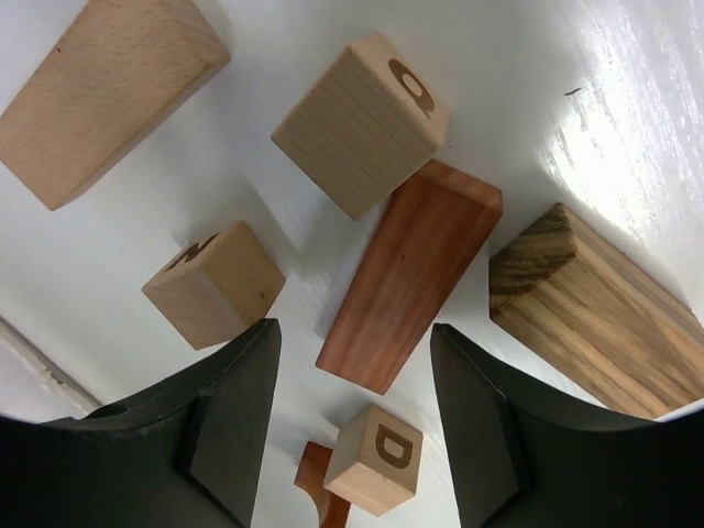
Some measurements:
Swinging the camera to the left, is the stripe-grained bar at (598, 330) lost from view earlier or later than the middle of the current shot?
earlier

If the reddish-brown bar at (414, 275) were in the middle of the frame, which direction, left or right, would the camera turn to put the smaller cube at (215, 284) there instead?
left

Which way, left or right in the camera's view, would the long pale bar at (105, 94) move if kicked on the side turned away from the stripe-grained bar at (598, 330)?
right

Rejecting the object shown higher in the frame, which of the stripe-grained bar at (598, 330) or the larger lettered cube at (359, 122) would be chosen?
the stripe-grained bar

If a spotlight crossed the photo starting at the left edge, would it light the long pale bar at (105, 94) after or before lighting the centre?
before

